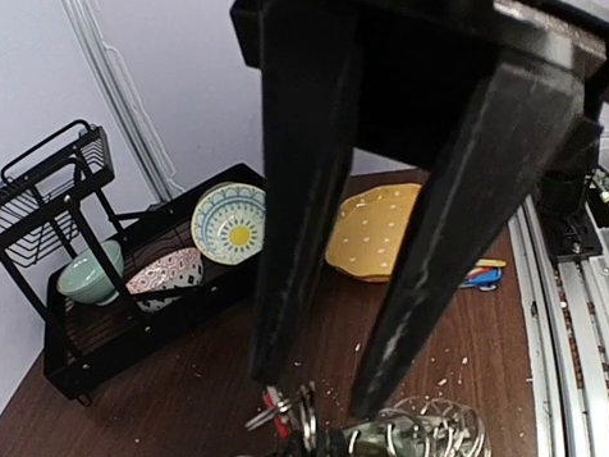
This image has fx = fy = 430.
Has pixel [344, 277] got more than 340 millimetres of space between it and the camera?
yep
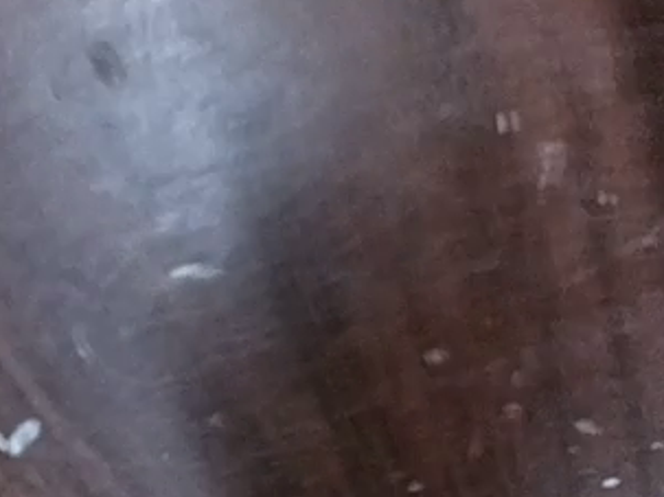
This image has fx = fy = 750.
Has pixel [27, 342] got more than 120 millimetres of space between it and the camera?
nope
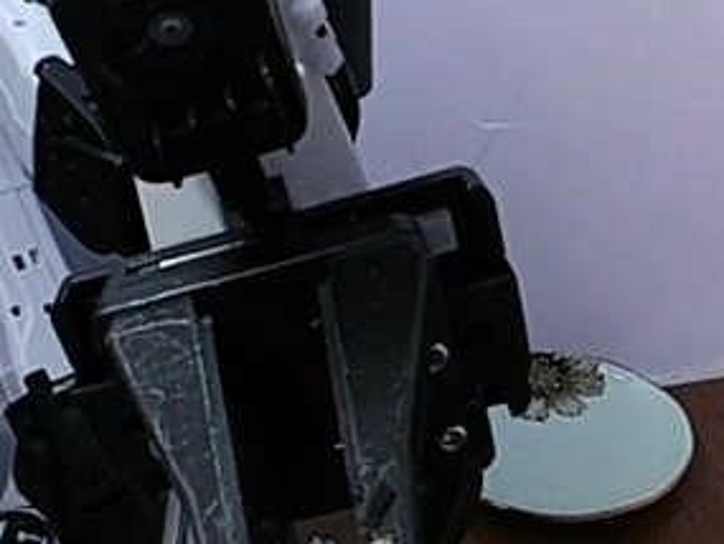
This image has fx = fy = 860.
Has pixel [641, 181] got more than 400 millimetres of space between it and the camera?
yep
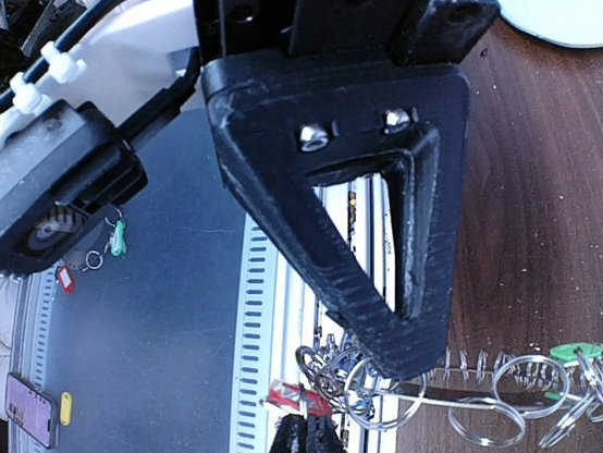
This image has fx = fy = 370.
Has pixel [543, 318] got more than 100 millimetres of space between it and the camera?
yep
